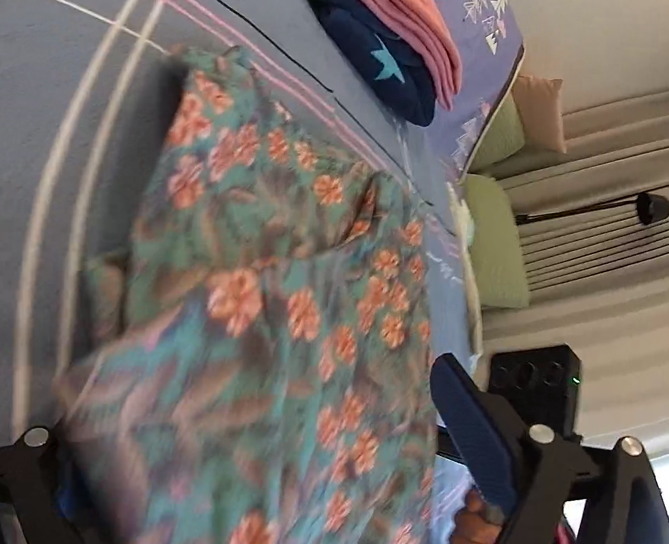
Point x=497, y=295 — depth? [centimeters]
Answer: approx. 120.3 cm
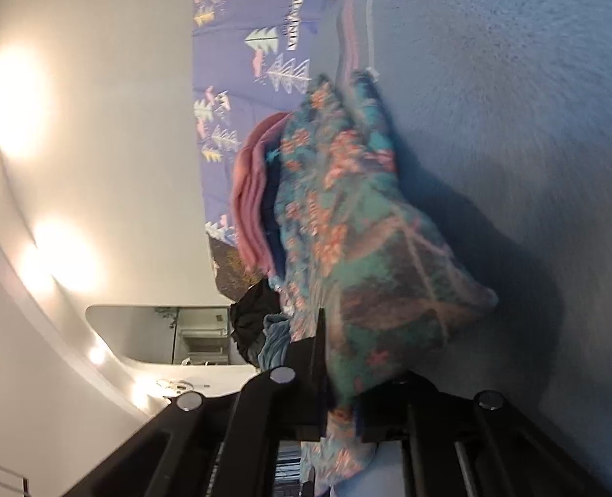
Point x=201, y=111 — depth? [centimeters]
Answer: approx. 112.8 cm
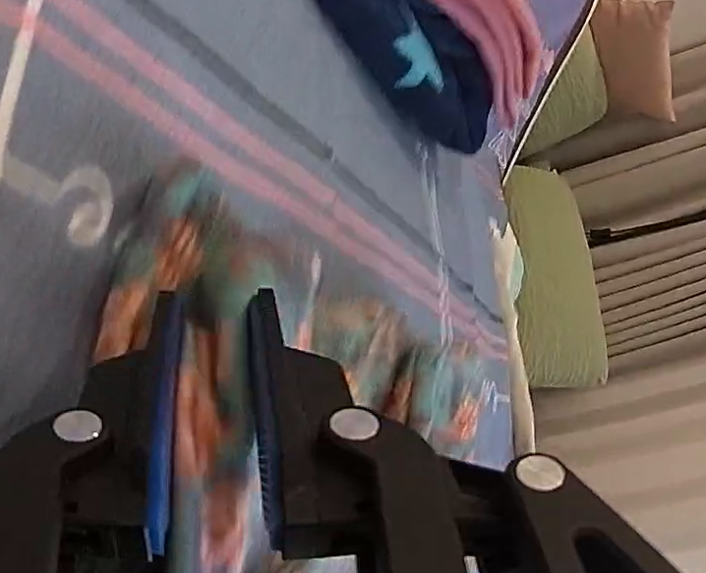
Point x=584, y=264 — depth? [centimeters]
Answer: approx. 137.8 cm
